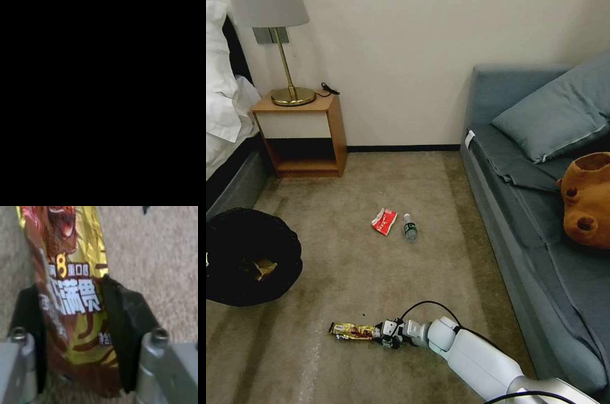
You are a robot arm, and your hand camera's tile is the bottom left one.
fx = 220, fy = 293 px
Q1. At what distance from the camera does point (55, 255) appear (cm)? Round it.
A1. 12

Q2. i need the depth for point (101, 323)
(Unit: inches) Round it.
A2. 5

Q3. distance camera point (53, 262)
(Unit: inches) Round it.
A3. 5

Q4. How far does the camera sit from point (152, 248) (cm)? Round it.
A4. 18

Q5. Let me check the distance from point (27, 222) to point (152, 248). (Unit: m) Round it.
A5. 0.11

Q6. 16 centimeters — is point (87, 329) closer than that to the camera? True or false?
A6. True.

